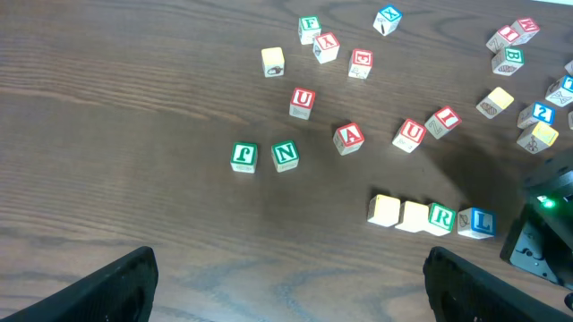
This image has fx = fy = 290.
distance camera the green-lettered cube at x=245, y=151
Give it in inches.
14.8 inches
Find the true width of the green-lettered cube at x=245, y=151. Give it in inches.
1.2 inches
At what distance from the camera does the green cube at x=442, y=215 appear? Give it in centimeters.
35.7 centimeters
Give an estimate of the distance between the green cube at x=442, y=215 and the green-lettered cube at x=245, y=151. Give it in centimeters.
25.8 centimeters
